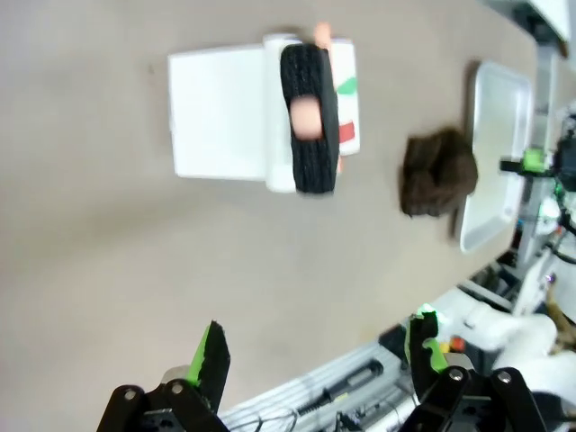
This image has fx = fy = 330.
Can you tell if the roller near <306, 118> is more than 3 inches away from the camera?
Yes
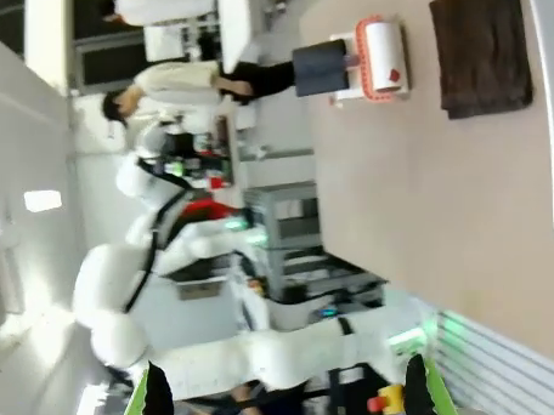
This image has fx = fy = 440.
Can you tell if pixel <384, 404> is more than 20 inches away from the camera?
Yes
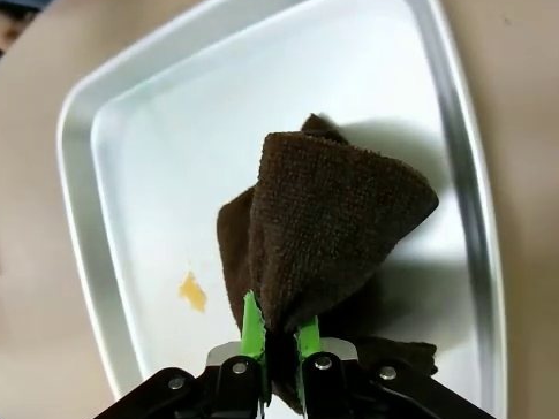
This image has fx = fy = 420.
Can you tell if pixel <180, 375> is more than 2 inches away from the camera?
Yes
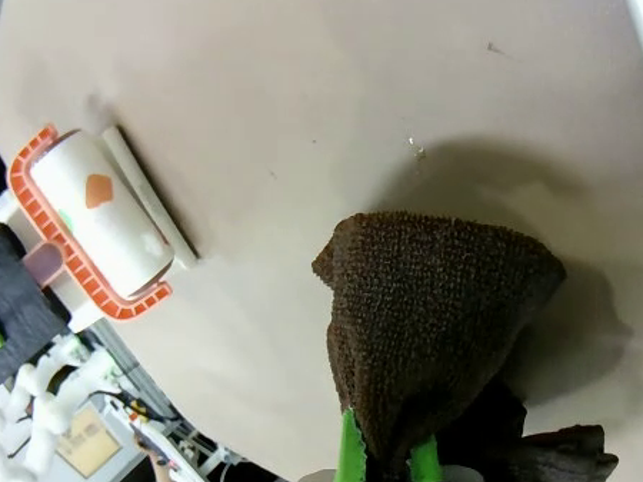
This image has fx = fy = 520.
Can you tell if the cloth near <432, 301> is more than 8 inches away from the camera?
No
